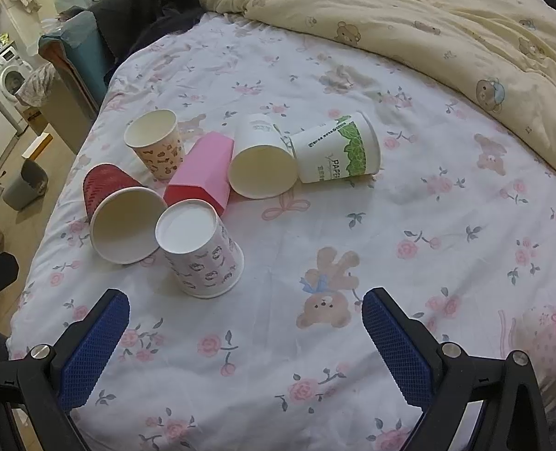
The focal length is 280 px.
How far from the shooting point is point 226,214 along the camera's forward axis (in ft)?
0.983

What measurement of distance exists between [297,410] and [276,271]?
125mm

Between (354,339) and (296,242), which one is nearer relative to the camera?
(354,339)

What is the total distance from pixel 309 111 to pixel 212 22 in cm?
55.0

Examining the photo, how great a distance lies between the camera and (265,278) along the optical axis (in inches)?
10.00

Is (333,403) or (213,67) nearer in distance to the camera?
(333,403)

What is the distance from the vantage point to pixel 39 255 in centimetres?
27.0

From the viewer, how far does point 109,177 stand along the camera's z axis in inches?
10.21

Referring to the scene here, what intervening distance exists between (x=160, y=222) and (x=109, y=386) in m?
0.162

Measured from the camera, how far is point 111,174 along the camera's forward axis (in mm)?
267

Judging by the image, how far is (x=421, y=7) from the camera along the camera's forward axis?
40.8 centimetres

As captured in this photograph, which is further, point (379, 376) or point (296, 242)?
point (296, 242)

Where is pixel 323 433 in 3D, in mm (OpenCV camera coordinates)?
(38, 151, 164)

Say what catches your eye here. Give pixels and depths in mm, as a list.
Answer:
- floral bedsheet (349, 365): 184 mm

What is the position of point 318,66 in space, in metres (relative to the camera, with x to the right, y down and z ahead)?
(0.078, -0.273, 0.436)

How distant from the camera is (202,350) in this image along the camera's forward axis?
0.721 feet

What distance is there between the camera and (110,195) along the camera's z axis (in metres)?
0.220

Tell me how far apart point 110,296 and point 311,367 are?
0.512ft
